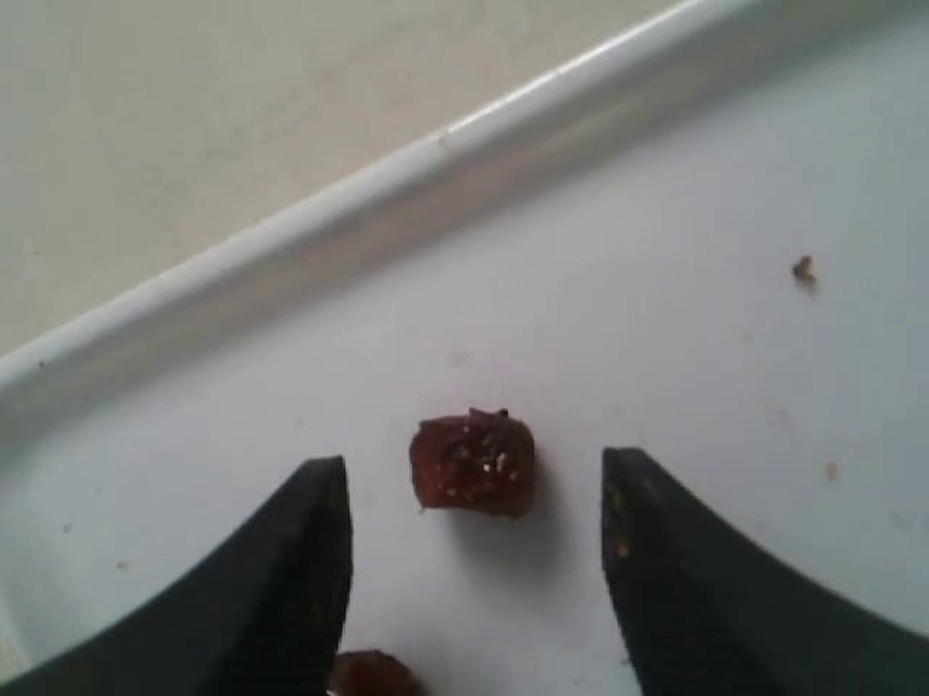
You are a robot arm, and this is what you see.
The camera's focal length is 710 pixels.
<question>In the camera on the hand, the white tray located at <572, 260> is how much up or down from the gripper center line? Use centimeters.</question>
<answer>3.2 up</answer>
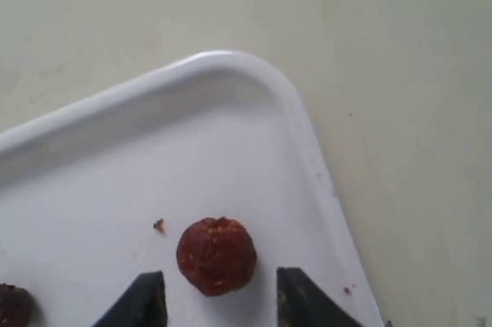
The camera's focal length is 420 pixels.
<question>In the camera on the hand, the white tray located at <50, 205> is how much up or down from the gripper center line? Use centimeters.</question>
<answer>0.5 up</answer>
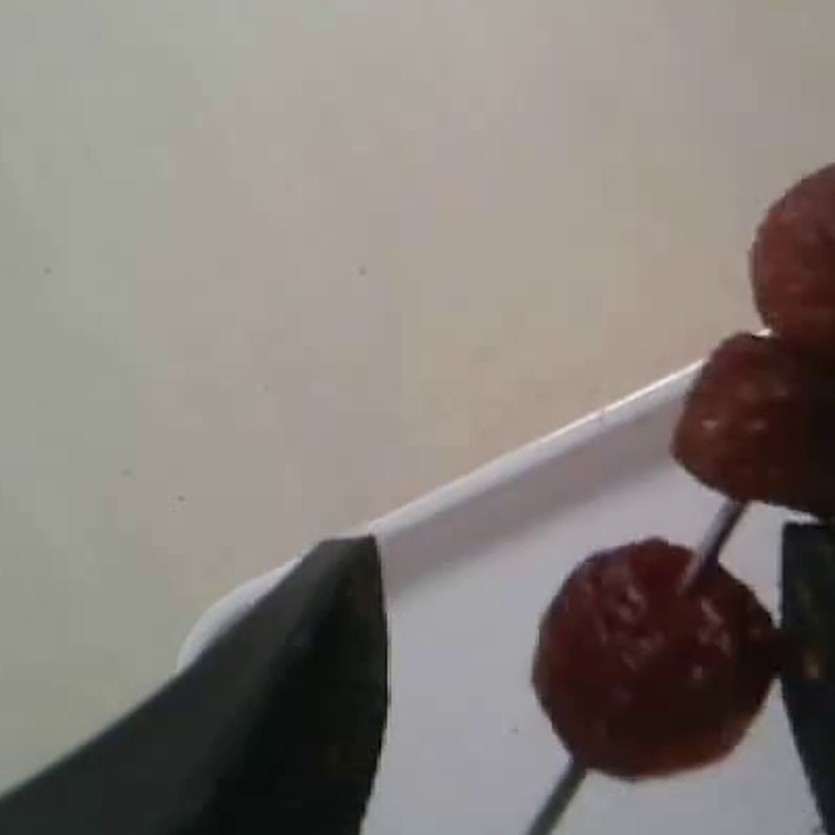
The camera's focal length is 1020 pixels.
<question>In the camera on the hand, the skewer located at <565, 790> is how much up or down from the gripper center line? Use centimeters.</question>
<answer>12.9 down</answer>
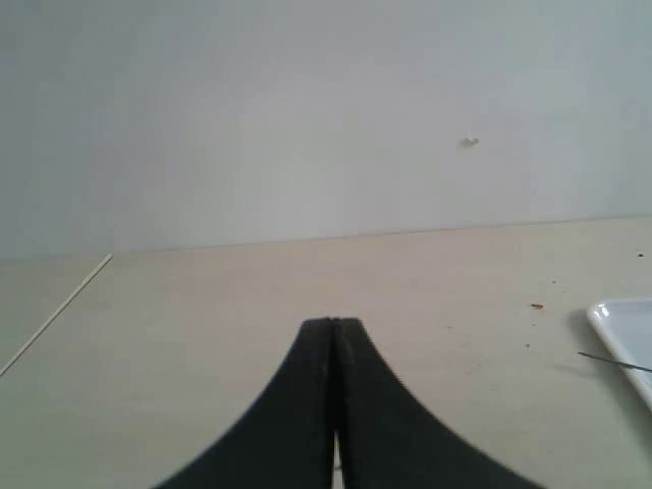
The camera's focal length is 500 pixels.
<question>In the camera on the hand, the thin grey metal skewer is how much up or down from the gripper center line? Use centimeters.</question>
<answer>18.3 down</answer>
